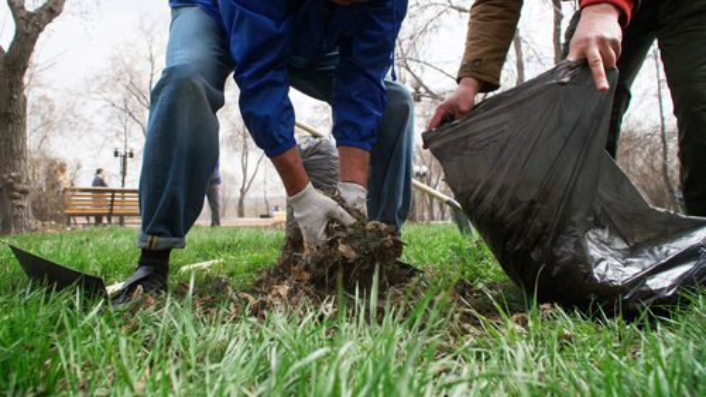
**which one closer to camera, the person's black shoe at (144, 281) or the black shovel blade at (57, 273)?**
Should be the black shovel blade.

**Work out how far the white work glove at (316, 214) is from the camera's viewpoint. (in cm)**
139.9 cm.

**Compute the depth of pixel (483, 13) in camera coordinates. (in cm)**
161.8 cm or so.

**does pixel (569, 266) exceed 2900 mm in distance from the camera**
No

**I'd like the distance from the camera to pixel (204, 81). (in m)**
Pixel (204, 81) sits about 1.488 m away.

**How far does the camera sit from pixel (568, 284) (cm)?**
About 122.3 cm.

